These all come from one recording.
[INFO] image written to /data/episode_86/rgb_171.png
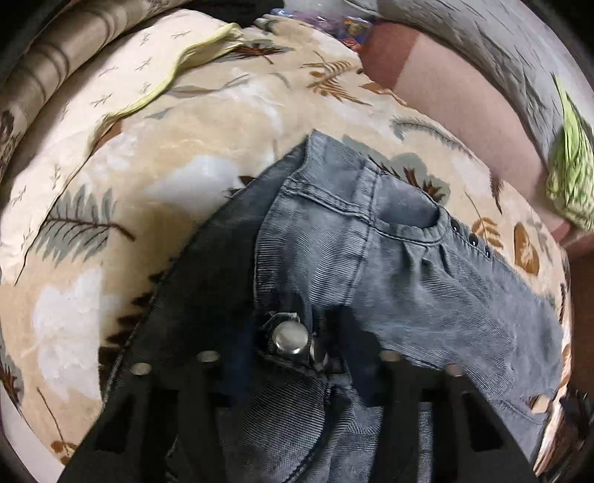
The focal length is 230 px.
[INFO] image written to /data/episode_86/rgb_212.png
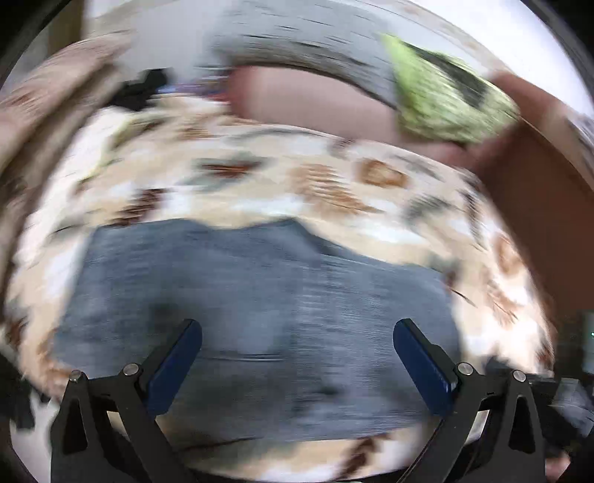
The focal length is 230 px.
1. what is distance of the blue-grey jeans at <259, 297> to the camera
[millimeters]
200
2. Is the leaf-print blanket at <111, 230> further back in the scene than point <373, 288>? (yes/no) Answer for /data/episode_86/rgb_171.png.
no
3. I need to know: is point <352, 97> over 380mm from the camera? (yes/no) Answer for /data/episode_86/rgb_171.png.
no
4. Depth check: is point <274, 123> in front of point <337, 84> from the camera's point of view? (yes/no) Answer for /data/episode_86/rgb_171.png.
yes
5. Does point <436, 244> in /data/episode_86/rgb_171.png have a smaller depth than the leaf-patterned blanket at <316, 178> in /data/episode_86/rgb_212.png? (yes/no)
yes
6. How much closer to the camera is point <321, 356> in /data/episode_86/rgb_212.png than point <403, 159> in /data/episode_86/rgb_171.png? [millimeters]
39
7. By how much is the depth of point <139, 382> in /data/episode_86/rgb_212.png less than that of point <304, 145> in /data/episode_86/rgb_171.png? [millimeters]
116
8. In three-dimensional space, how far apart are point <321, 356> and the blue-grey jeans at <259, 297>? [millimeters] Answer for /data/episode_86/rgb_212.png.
76
